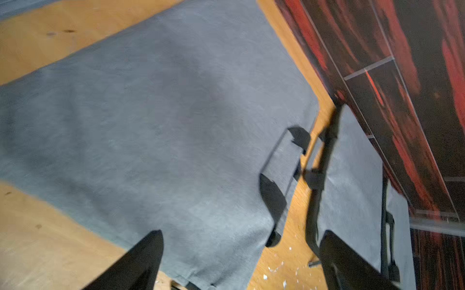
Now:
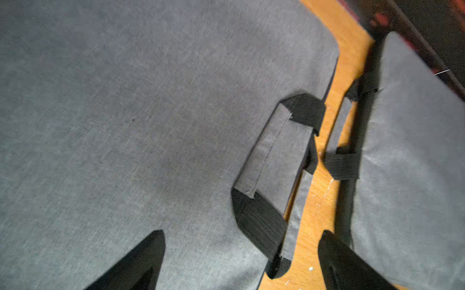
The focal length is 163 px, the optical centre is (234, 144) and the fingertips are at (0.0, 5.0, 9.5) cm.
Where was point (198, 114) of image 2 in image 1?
[247, 123]
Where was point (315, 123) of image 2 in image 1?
[304, 147]
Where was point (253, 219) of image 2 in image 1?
[271, 195]
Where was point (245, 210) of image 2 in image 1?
[267, 188]
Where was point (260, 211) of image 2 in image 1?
[275, 192]
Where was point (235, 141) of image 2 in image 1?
[263, 145]
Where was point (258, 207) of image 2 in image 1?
[274, 189]
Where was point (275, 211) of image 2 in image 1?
[281, 195]
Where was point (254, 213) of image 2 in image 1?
[271, 192]
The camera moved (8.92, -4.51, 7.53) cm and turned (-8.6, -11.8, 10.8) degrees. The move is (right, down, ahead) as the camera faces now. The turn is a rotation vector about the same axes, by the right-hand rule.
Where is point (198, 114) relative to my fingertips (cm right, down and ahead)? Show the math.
In image 1: (247, 123)
Lens distortion: small
Without the rotation = (247, 123) rotated by (8.6, 11.8, -10.8) degrees = (276, 91)
Shift in x = 276 - 198 = 78 px
Pixels from centre = 276 - 234 = 42 px
Depth = (focal length * move right - pixels from centre * move ahead) / shift = (163 * 8.92 - 42 * 7.53) / 78 = (1453.96 - 316.26) / 78 = 1137.7 / 78 = 14.6 cm
Right of the camera: about -3.2 cm
Down from the camera: about -2.5 cm
Offset = (right, down, depth) - fingertips = (-3.2, -2.5, 14.6) - (0.0, 5.0, 9.5) = (-3.2, -7.5, 5.1) cm
Would closing now pinch that exact spot? no
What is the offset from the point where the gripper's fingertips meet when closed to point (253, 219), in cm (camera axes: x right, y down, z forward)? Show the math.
In image 1: (271, 195)
Lens distortion: small
Without the rotation = (271, 195) rotated by (8.6, 11.8, -10.8) degrees = (314, 161)
Shift in x = 314 - 253 = 61 px
Pixels from centre = 314 - 234 = 80 px
Depth = (focal length * move right - pixels from centre * move ahead) / shift = (163 * 8.92 - 80 * 7.53) / 61 = (1453.96 - 602.4) / 61 = 851.56 / 61 = 14.0 cm
Right of the camera: about 1.6 cm
Down from the camera: about 5.9 cm
Offset = (right, down, depth) - fingertips = (1.6, 5.9, 14.0) - (0.0, 5.0, 9.5) = (1.6, 0.9, 4.5) cm
Would closing now pinch that exact spot? no
